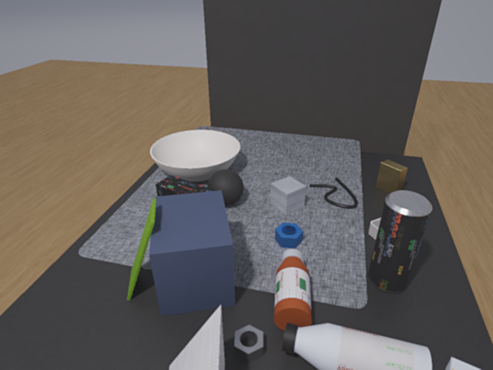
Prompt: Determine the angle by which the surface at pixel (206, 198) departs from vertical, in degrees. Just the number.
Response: 90

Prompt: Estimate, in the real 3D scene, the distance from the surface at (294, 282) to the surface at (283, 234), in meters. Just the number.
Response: 0.123

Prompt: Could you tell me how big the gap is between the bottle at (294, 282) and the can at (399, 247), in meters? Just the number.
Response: 0.087

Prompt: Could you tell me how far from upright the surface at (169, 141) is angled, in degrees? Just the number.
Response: 25

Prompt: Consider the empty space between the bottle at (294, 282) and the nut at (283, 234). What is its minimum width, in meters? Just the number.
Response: 0.043

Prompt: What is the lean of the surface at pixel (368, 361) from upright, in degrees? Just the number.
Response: 48

